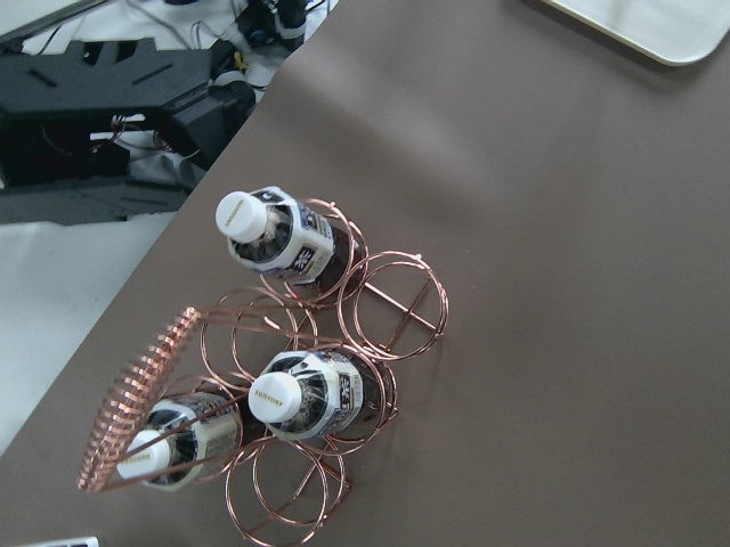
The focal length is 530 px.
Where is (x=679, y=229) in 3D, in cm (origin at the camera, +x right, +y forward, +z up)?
(29.0, 48.9, 4.3)

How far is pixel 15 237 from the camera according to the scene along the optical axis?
29.90 inches

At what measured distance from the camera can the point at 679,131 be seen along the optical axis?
499mm

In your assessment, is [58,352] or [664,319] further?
[58,352]

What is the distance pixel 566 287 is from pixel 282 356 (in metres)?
0.284

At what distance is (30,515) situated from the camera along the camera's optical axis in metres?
0.594

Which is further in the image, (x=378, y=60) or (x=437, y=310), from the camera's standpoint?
(x=378, y=60)

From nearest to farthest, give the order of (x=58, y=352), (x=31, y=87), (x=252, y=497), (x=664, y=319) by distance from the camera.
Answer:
(x=664, y=319) < (x=252, y=497) < (x=31, y=87) < (x=58, y=352)

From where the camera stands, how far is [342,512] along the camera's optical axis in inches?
20.63

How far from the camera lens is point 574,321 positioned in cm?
49.9

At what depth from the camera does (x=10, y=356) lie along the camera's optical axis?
73.2cm

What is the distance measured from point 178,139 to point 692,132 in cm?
56.0

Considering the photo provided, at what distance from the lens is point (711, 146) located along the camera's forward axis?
49.2 cm

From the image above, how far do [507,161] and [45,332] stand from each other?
0.644m

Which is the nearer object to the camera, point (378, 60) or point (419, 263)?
point (419, 263)

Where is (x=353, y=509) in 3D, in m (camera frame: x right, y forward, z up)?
(-0.012, 0.522, -0.230)

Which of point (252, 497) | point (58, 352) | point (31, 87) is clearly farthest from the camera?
point (58, 352)

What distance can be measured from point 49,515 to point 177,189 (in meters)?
0.391

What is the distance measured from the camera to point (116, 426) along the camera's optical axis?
0.236m

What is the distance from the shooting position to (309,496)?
20.95 inches

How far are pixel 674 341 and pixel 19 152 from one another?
0.725m

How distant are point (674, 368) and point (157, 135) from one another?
0.643m

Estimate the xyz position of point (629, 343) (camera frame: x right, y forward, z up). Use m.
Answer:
(0.242, 0.487, -0.062)
